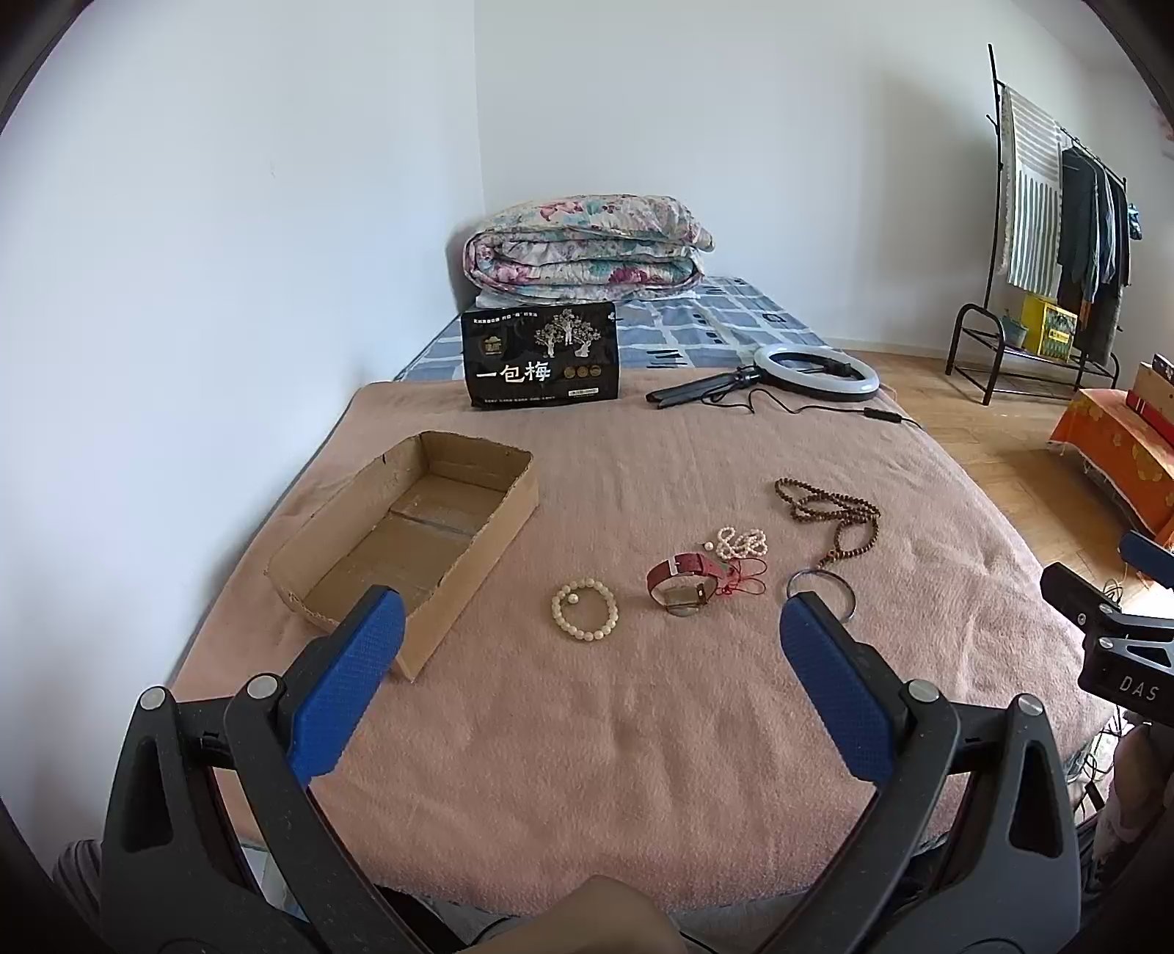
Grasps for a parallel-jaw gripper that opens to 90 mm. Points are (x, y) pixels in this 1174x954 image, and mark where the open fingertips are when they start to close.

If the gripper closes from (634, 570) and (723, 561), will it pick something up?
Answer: No

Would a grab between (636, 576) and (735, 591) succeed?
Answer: Yes

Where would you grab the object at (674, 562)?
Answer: [[652, 560], [722, 611]]

